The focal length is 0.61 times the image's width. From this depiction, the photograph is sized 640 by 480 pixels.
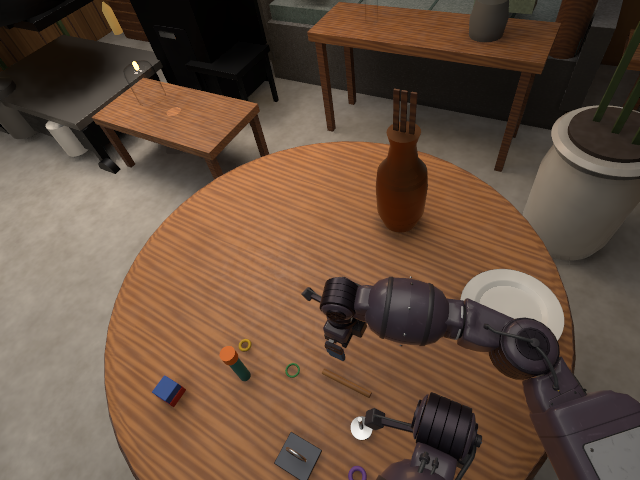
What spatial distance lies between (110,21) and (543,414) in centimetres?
290.7

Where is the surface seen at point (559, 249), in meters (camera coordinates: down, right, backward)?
(0.050, 1.258, -2.099)

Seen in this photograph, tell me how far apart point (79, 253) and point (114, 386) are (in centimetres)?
190.0

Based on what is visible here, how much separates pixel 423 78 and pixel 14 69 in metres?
3.574

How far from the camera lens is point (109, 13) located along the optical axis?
94.48 inches

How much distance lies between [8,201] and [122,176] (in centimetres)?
90.7

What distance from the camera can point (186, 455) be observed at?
97.8 cm

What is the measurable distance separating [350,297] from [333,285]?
0.041 m

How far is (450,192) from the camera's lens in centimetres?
138.5

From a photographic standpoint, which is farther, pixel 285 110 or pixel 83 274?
pixel 285 110

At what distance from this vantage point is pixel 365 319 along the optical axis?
77.0 cm

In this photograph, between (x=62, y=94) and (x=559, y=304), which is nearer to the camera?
(x=559, y=304)

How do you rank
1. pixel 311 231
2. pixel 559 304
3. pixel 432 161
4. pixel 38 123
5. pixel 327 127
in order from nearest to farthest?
pixel 559 304, pixel 311 231, pixel 432 161, pixel 327 127, pixel 38 123

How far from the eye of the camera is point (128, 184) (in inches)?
120.08

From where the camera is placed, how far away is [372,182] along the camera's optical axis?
4.801 ft

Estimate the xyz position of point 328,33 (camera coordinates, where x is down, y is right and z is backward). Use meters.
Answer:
(-1.294, 0.053, -2.504)

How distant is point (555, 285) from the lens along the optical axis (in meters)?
1.131

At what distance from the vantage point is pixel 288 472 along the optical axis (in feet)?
3.018

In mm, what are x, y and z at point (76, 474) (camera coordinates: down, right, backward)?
(1075, -1116, -1832)

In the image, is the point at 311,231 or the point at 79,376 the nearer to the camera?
the point at 311,231

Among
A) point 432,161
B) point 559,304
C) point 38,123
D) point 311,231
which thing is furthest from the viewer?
point 38,123

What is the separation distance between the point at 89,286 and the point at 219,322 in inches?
68.12

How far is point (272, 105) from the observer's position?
3.446 m
